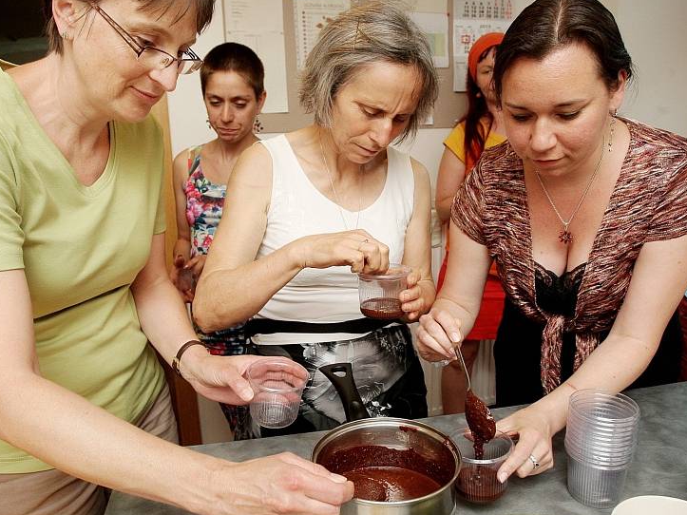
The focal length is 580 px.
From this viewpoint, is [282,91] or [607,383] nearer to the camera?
[607,383]

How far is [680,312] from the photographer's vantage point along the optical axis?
2.26 m

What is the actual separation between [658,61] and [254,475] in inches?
137

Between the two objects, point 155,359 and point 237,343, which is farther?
point 237,343

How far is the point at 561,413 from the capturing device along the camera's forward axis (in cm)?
120

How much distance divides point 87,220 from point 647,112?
3.29 metres

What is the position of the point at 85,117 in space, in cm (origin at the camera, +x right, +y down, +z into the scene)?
(-51, -28, 116)

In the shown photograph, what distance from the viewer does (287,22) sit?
273cm

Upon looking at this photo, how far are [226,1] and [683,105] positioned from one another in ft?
8.82

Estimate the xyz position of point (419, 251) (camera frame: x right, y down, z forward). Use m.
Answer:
(0.22, -0.02, 1.72)

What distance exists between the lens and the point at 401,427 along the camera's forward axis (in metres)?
1.04

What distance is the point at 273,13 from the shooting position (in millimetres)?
2703

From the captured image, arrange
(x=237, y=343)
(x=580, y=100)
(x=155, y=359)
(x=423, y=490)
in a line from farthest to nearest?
1. (x=237, y=343)
2. (x=155, y=359)
3. (x=580, y=100)
4. (x=423, y=490)

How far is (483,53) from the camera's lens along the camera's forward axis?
280cm

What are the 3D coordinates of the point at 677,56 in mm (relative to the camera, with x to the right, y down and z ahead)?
(1932, -1161, 3373)

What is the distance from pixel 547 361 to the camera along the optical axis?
4.92 feet

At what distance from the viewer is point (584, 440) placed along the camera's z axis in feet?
3.37

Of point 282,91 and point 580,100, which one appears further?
point 282,91

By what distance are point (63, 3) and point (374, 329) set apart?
1041 mm

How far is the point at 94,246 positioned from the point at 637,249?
1.21m

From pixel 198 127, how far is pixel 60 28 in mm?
1653

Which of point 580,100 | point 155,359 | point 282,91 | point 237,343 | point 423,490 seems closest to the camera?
point 423,490

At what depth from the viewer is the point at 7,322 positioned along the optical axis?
887 mm
